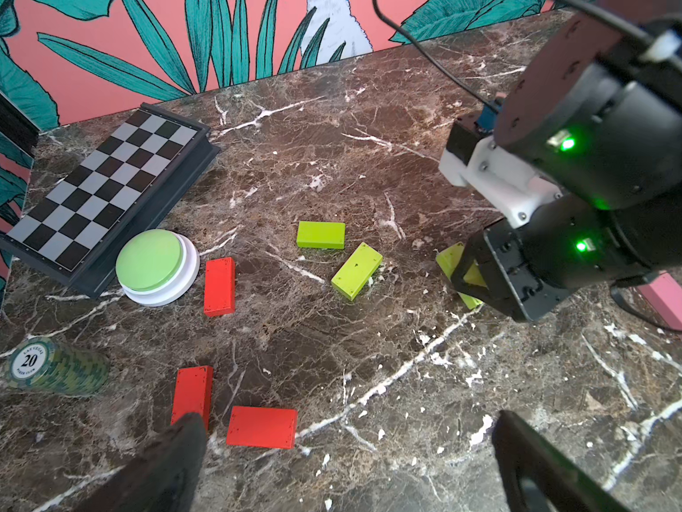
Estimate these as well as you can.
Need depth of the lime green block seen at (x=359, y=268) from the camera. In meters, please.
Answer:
0.338 meters
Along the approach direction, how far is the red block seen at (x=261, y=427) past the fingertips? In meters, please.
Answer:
0.115 meters
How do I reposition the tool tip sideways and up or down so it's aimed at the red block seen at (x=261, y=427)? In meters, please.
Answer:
left by 0.078 meters, down by 0.164 meters
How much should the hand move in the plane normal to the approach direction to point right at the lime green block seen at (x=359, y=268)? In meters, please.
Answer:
right by 0.014 meters, down by 0.074 meters
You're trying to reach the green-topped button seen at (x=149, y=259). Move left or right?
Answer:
left
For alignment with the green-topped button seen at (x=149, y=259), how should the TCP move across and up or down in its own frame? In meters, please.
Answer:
left by 0.219 meters, down by 0.062 meters
